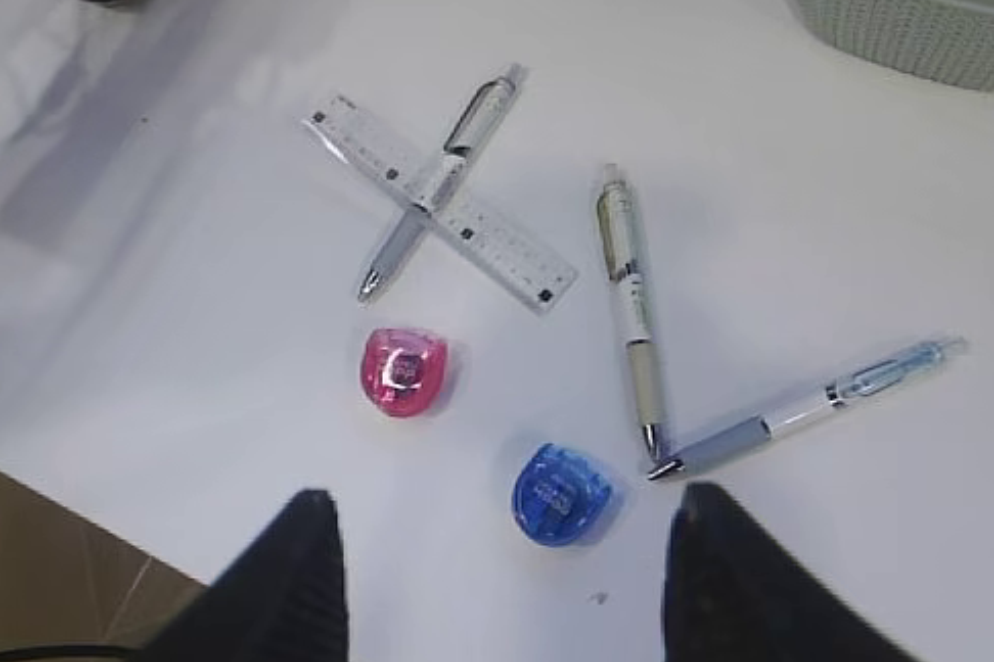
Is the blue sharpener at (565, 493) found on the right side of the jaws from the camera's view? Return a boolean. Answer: True
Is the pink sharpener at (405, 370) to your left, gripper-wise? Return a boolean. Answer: True
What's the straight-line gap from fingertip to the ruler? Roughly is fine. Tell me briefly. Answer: 37 cm.
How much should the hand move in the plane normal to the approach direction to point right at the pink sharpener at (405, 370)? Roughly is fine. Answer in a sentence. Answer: The alignment correction needed for the pink sharpener at (405, 370) in the gripper frame is 4 cm to the left and 15 cm down.
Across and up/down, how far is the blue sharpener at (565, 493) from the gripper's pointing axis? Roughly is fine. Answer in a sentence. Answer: Go 3 cm to the right and 18 cm down.
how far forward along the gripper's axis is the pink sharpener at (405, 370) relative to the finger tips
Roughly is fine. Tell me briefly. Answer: Approximately 31 cm.
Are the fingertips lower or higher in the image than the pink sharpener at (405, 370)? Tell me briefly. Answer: In the image, the fingertips appear lower than the pink sharpener at (405, 370).
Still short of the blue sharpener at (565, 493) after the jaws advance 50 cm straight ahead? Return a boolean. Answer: False
